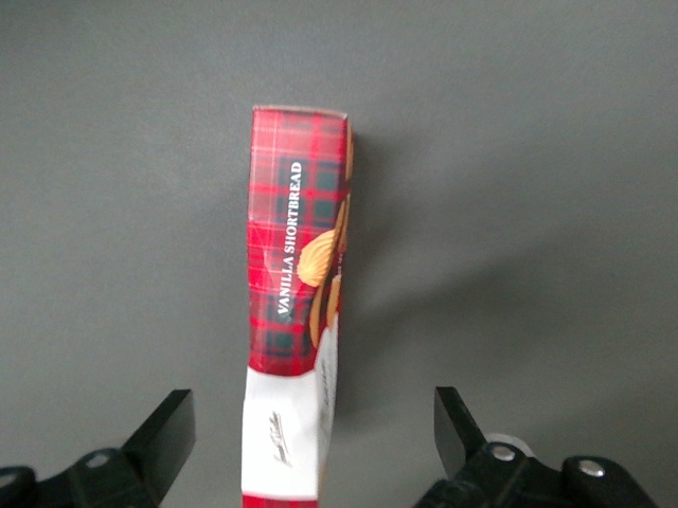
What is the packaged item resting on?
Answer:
A plain grey surface
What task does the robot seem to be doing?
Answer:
Reaching to pick up a shortbread box
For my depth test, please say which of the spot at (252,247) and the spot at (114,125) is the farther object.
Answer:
spot at (114,125)
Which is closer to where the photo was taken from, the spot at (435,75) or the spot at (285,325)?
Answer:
spot at (285,325)
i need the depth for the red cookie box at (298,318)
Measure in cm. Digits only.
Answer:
18
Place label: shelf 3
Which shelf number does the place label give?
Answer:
3
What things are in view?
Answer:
A vanilla shortbread box, two black gripper fingers, a grey surface
